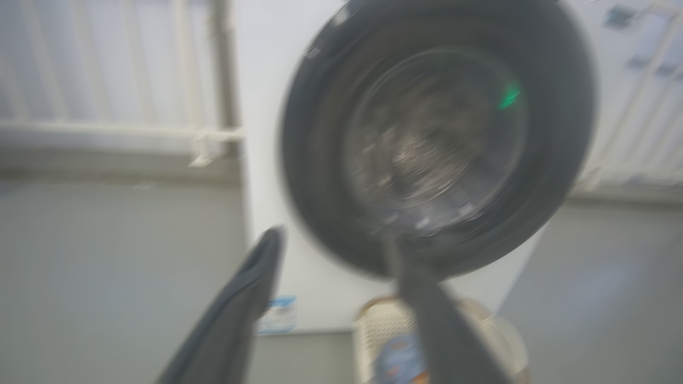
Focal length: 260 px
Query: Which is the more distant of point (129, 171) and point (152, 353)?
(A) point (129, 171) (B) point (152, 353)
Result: (A) point (129, 171)
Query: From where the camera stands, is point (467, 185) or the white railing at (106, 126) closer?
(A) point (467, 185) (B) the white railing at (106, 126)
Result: (A) point (467, 185)
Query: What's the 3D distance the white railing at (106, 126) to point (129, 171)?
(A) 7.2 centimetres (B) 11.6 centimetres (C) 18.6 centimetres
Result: (C) 18.6 centimetres
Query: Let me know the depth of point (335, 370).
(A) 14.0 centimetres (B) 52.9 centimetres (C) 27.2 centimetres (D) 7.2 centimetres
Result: (B) 52.9 centimetres
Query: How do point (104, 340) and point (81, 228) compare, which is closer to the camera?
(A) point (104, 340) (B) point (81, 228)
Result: (A) point (104, 340)
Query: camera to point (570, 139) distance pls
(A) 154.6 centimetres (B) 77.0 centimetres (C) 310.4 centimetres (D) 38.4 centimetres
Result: (D) 38.4 centimetres
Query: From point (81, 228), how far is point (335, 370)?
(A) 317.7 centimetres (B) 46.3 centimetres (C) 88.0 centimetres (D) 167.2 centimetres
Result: (C) 88.0 centimetres
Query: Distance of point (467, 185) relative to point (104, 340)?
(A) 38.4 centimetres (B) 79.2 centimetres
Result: (B) 79.2 centimetres
